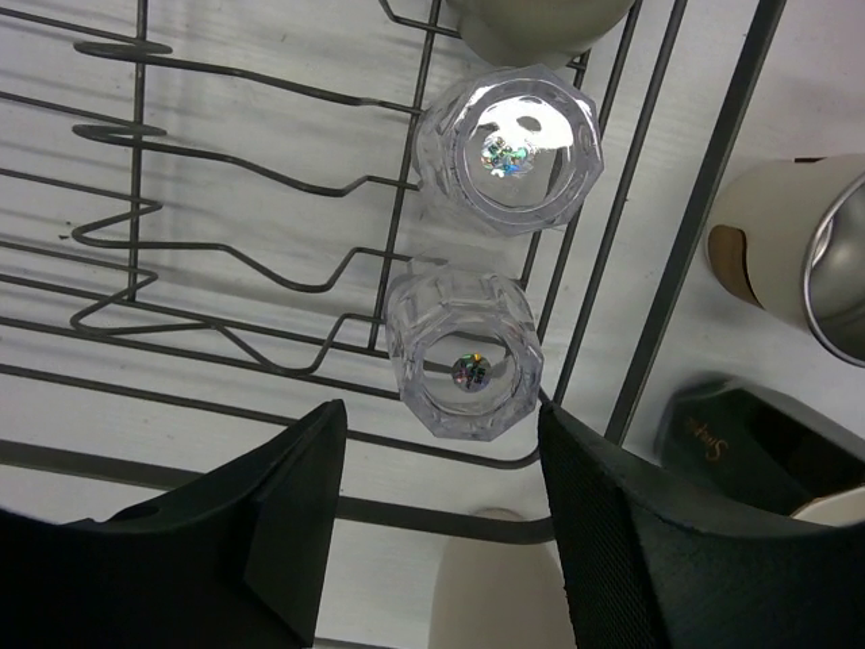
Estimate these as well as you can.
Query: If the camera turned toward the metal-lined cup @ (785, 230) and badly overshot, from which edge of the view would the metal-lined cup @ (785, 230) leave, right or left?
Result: Left.
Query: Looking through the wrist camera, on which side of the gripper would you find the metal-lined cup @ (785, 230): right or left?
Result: Right.
